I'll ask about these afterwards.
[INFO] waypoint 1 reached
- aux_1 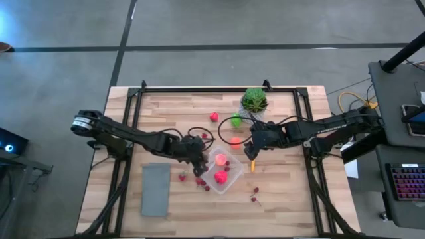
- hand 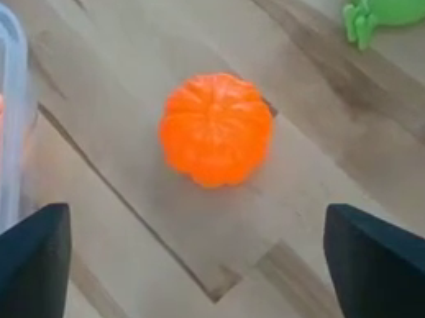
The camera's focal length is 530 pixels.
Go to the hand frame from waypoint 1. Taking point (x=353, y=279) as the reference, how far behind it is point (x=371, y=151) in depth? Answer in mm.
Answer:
About 167 mm
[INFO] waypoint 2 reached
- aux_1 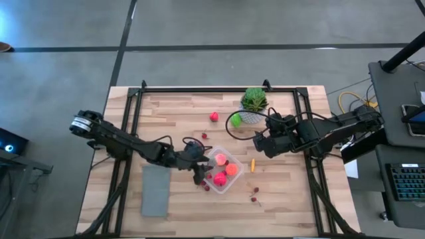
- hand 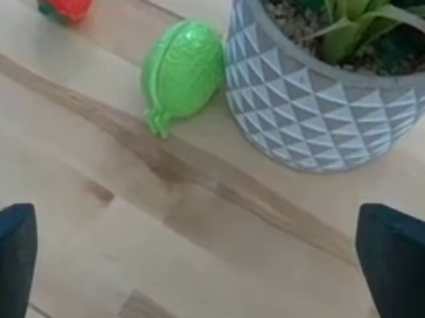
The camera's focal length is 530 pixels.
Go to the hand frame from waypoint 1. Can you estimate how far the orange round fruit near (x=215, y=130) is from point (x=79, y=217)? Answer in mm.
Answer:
About 86 mm
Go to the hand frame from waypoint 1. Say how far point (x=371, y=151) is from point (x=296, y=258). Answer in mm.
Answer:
About 63 mm
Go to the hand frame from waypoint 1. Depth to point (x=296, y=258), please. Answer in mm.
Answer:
About 256 mm
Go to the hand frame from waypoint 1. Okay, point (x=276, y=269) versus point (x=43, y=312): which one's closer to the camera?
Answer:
Point (x=43, y=312)
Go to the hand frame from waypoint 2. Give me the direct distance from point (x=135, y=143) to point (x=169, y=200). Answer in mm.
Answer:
About 48 mm
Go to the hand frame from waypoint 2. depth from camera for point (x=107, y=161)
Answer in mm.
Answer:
About 361 mm
